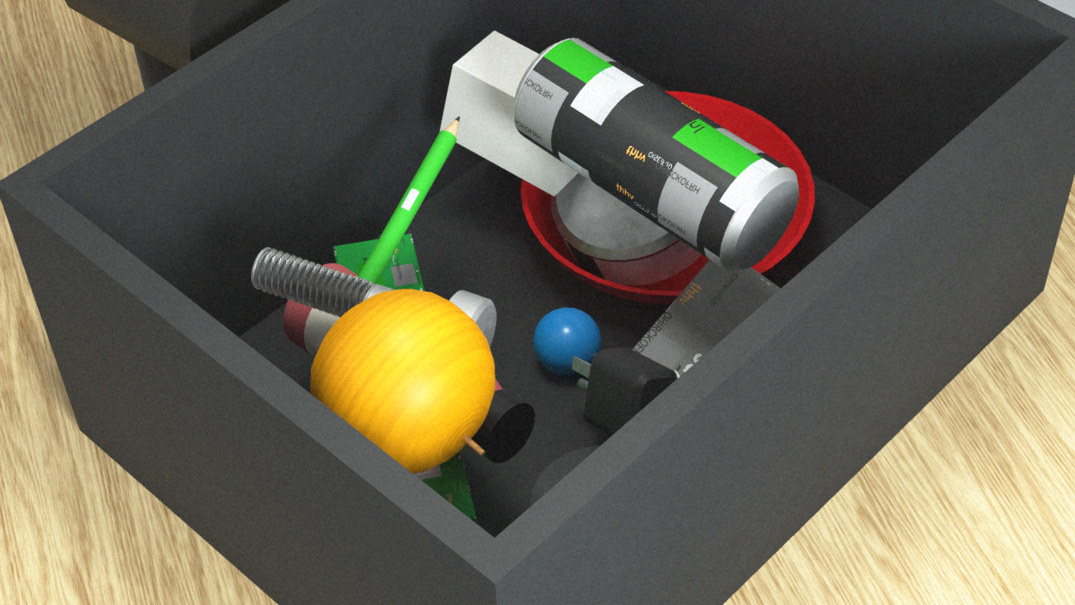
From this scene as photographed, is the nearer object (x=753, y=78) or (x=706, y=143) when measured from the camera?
(x=706, y=143)

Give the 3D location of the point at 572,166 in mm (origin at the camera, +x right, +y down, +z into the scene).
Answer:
(16, -63, 836)

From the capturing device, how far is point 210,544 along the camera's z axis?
0.850 meters

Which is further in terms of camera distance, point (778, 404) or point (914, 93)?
point (914, 93)

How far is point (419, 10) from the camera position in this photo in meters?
0.906

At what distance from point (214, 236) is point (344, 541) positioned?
0.221 m

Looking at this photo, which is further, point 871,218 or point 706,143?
point 706,143

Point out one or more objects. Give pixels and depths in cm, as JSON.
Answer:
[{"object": "can", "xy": [656, 154], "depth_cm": 79.8}, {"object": "ball", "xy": [566, 339], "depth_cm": 88.6}]

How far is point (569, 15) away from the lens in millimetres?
1009

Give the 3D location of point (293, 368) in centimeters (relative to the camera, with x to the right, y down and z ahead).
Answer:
(-12.4, 3.4, 91.8)

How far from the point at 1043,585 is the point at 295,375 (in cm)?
37.7

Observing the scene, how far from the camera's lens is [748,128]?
98.3 cm

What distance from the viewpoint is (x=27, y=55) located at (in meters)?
1.096

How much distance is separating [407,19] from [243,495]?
26.6cm

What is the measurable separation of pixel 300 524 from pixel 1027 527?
13.50 inches

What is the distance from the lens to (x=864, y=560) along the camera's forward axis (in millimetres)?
834

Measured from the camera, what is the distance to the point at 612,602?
719mm

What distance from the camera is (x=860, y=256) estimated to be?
2.398 feet
